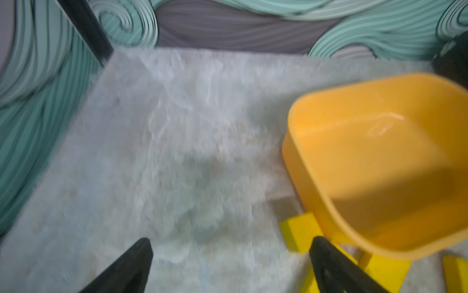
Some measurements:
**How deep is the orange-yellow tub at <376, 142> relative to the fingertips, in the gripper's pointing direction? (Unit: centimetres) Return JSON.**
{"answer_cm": 14.9}

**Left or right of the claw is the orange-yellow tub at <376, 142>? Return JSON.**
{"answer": "right"}

